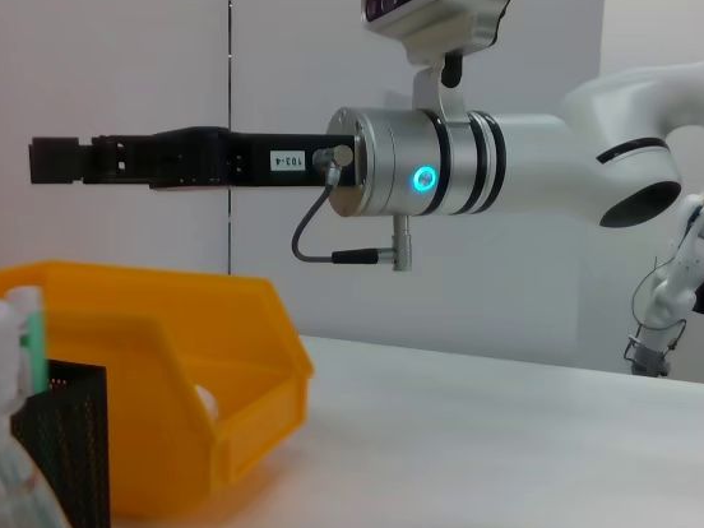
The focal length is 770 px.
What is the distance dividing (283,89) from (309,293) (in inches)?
9.12

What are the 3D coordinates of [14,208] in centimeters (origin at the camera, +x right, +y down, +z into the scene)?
(-25.7, -4.2, 59.8)

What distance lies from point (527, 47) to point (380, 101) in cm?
16.0

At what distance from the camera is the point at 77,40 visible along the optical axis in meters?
0.650

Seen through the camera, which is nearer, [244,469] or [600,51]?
[244,469]

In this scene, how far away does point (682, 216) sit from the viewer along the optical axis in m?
2.026

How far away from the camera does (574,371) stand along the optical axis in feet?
2.512

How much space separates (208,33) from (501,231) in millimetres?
378

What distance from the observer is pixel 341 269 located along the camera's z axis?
0.879 m

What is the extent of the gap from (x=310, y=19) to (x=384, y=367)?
0.387 m

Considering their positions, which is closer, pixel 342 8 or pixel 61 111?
pixel 61 111

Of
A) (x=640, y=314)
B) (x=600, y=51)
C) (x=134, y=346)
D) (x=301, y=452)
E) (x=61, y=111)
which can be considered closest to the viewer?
(x=134, y=346)

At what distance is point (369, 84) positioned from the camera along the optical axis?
0.843m

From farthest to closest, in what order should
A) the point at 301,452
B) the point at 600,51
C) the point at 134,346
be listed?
the point at 600,51
the point at 301,452
the point at 134,346

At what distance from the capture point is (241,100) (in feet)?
2.915

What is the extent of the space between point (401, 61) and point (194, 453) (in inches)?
21.34

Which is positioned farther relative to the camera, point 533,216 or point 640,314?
point 640,314

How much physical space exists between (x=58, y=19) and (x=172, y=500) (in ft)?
1.329

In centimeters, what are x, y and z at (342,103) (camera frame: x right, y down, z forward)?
(-1.0, -17.5, 85.5)

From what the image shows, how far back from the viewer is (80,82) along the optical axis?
657 mm

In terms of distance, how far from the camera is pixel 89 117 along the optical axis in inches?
26.45

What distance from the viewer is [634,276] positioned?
8.062 ft

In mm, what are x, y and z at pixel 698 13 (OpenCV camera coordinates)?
(1005, -728, 2294)
